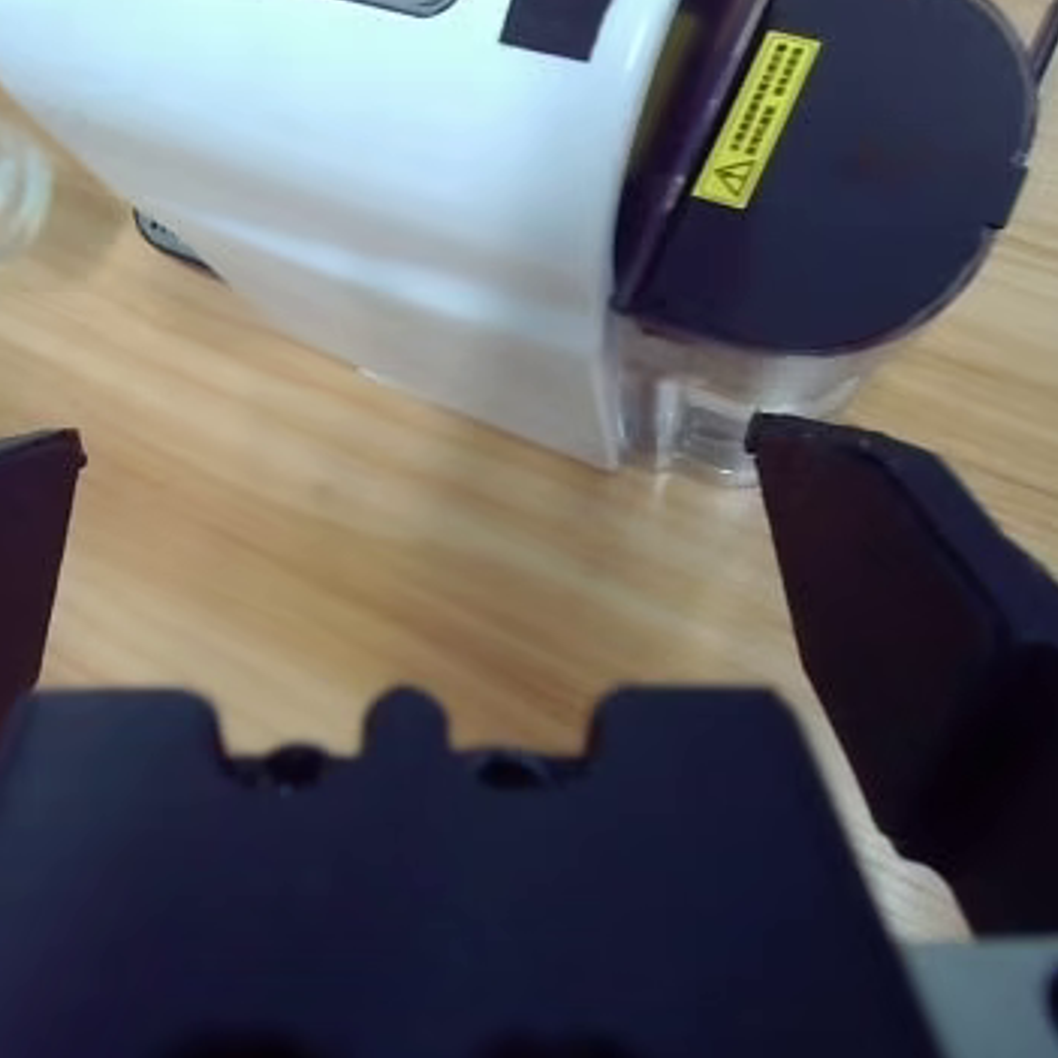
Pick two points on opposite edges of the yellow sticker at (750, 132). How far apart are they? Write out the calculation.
Physical size ≈ 4.6 cm
Edges: (718, 204), (794, 37)
Apparent size = √((794 − 718)² + (204 − 37)²) = 183 px
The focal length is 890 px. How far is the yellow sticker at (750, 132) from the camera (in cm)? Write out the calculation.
Distance = focal length × physical size ÷ apparent size = 890 × 4.6 ÷ 183 = 22.4 cm
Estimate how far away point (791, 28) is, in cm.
21.3
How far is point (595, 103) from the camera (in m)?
0.174
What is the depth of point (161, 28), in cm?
21.4
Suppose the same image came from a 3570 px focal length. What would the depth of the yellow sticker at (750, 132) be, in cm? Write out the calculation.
Distance = focal length × physical size ÷ apparent size = 3570 × 4.6 ÷ 183 = 89.7 cm
